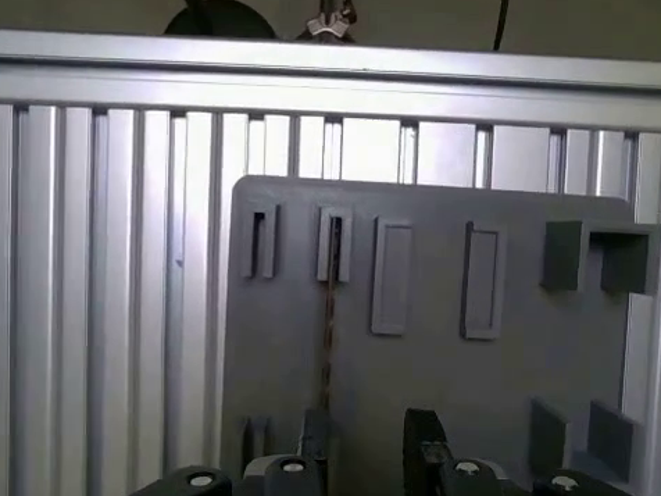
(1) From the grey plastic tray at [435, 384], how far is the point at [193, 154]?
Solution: About 17.0 cm
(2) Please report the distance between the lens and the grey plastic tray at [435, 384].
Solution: About 28.1 cm
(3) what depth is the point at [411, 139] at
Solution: About 28.7 cm
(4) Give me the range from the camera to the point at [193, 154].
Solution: About 28.0 cm
